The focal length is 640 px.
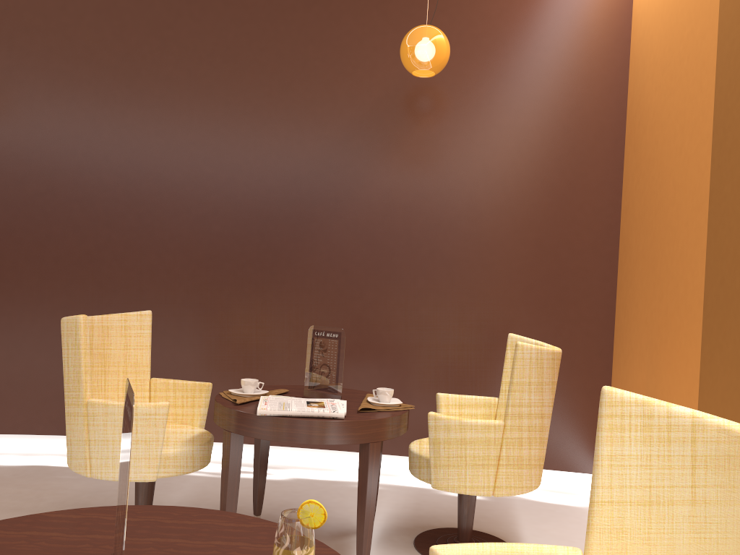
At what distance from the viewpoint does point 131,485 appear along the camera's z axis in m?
3.63

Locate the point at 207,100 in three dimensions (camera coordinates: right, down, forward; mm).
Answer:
(-1111, -1210, 4391)

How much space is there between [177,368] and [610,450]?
3523 mm

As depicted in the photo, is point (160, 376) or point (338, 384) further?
point (160, 376)

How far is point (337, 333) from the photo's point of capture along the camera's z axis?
2.91 metres

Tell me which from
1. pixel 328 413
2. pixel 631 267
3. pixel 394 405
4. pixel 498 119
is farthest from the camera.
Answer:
pixel 498 119

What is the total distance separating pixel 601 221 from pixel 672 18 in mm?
1306

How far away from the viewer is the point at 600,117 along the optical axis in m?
4.22

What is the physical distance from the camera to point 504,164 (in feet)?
14.1

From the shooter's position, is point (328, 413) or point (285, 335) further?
point (285, 335)

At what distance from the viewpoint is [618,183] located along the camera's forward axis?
13.7ft

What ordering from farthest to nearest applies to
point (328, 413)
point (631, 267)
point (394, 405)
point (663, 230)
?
point (631, 267) → point (663, 230) → point (394, 405) → point (328, 413)

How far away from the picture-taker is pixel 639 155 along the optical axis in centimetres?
381

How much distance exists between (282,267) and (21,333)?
176 centimetres

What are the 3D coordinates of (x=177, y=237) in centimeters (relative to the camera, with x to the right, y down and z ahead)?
(-131, -27, 436)

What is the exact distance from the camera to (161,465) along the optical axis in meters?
2.69

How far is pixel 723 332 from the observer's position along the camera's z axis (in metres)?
2.45

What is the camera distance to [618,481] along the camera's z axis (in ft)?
4.30

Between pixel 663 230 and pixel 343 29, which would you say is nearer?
pixel 663 230

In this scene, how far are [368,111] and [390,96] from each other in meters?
0.18

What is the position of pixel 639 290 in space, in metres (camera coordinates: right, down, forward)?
(1.53, 0.07, 3.63)

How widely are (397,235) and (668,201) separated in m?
1.73

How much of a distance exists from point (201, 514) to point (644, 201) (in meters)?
3.12
